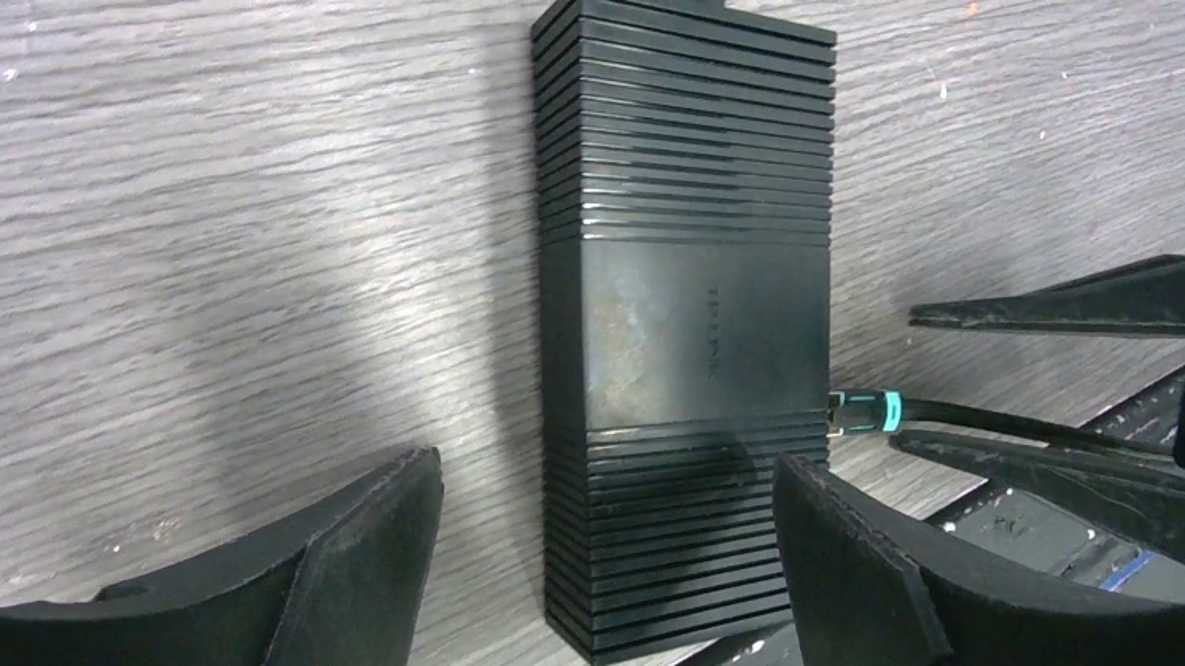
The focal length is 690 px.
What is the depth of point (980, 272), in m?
0.224
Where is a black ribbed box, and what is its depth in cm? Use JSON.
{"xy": [681, 318], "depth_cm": 14.8}
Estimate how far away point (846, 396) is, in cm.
18.7
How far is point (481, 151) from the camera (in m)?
0.151
